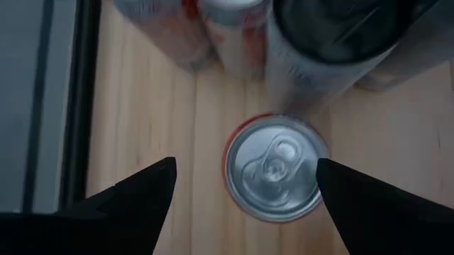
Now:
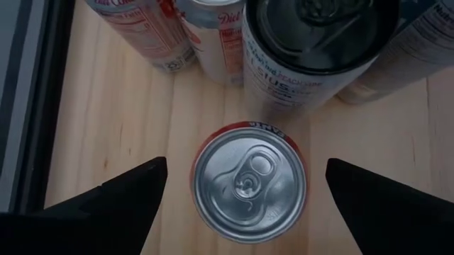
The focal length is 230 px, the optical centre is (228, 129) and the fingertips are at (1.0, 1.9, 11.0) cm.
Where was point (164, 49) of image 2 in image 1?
[188, 50]
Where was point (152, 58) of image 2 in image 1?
[176, 58]
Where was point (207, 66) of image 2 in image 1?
[229, 63]
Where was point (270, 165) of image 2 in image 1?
[295, 150]
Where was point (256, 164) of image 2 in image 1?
[282, 150]
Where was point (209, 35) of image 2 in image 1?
[232, 33]
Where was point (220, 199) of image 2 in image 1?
[251, 183]
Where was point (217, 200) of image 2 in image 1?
[248, 184]
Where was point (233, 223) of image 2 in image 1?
[262, 204]
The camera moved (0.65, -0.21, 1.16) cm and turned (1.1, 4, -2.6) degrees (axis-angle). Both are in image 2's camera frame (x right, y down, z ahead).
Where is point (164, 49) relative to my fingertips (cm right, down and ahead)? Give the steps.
Match in image 1: (188, 50)
Lens distortion: small
Without the rotation = (188, 50) rotated by (-1.1, -4, 2.6) degrees = (175, 52)
Shift in x = 175 − 164 = 11 px
Pixels from centre = 175 − 228 = -53 px
Depth = (focal length × move right − pixels from centre × move ahead) / shift = (230 × 0.65 − (-53) × 1.16) / 11 = (149.5 − (-61.48)) / 11 = 210.98 / 11 = 19.2 cm
Right of the camera = (x − centre x) × depth / focal length = (164 − 228) × 19.2 / 230 = -5.3 cm
Down from the camera = (y − centre y) × depth / focal length = (49 − 129) × 19.2 / 230 = -6.7 cm
Offset = (right, down, depth) − fingertips = (-5.3, -6.7, 19.2) − (1.0, 1.9, 11.0) = (-6.3, -8.6, 8.2) cm
Between the fingers? no
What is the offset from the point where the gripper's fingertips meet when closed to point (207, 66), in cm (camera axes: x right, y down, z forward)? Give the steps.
Match in image 1: (229, 63)
Lens distortion: small
Without the rotation = (229, 63) rotated by (-1.1, -4, 2.6) degrees = (216, 67)
Shift in x = 216 − 207 = 9 px, too small to triangulate
Estimated depth ≈ 20.3 cm
Right of the camera = (x − centre x) × depth / focal length = (207 − 228) × 20.3 / 230 = -1.9 cm
Down from the camera = (y − centre y) × depth / focal length = (66 − 129) × 20.3 / 230 = -5.6 cm
Offset = (right, down, depth) − fingertips = (-1.9, -5.6, 20.3) − (1.0, 1.9, 11.0) = (-2.9, -7.5, 9.3) cm
Between the fingers? no
